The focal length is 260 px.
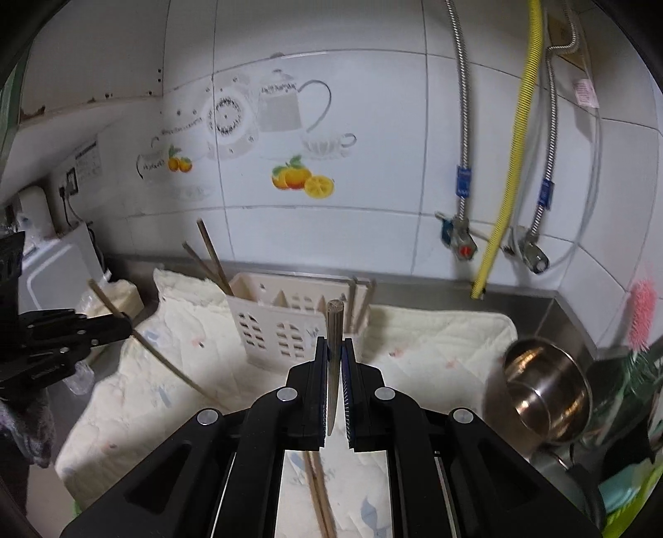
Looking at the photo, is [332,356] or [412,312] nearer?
[332,356]

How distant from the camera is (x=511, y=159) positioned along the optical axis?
246mm

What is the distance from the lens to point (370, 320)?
42.8 cm

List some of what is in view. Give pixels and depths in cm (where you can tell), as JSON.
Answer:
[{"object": "steel pot", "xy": [546, 385]}, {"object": "pale printed cloth", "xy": [435, 343], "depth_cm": 41.2}, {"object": "pink brush", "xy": [642, 311]}]

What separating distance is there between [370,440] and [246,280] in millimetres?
341

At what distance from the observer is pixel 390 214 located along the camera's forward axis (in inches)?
14.62

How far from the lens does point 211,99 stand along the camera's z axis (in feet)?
1.010

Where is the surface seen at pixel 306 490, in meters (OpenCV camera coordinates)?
(-0.029, 0.250, 0.229)

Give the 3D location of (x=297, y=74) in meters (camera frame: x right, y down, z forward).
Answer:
(-0.048, -0.298, 0.276)

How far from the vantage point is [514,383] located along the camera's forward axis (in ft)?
1.052

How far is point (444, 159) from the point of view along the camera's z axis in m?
0.308

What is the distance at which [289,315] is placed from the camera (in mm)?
308

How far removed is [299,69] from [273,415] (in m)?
0.401

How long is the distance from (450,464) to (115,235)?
799mm

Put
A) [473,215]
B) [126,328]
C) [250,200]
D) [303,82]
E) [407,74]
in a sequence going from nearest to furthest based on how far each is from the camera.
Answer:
[126,328]
[407,74]
[303,82]
[473,215]
[250,200]

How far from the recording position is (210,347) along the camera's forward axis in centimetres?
42.6

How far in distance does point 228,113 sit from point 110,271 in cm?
58.9

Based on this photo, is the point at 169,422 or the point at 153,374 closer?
the point at 169,422
